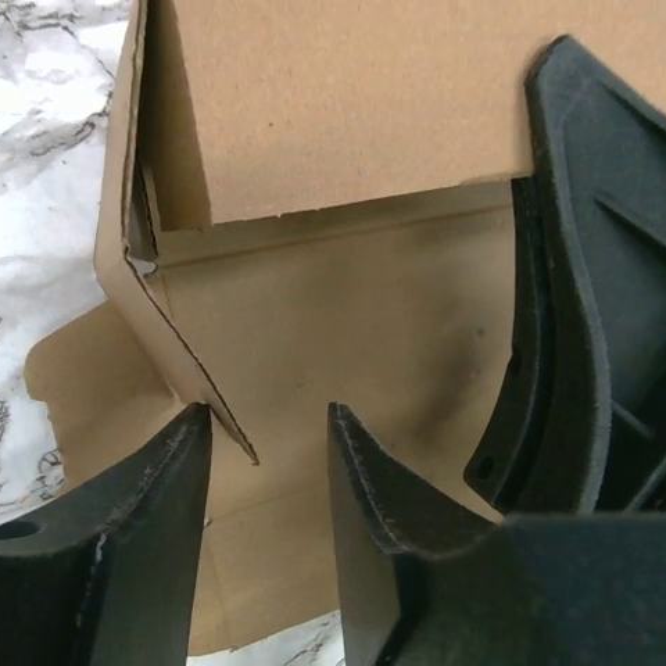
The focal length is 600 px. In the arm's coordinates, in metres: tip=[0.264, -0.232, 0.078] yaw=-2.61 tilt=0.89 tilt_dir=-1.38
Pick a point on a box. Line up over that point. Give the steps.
Box: pixel (333, 299)
Going straight down, the gripper lands at: (202, 385)
Gap right in the image ≈ 0.050 m
Gap up in the image ≈ 0.030 m
Image right, in the arm's axes = (cos(yaw), sin(yaw)) = (cos(-2.61), sin(-2.61)) = (-0.862, -0.507)
Image up, in the arm's axes = (-sin(yaw), cos(yaw)) = (0.507, -0.862)
Move = gap right × image right + gap up × image up = 0.050 × (-0.862, -0.507) + 0.030 × (0.507, -0.862) = (-0.028, -0.051) m
New position = tip + move = (0.264, -0.232) + (-0.028, -0.051) = (0.236, -0.283) m
Length of the move = √((-0.028)² + (-0.051)²) = 0.058 m
Lined up to begin with (within 0.02 m)? 0.058 ≥ 0.02, so no
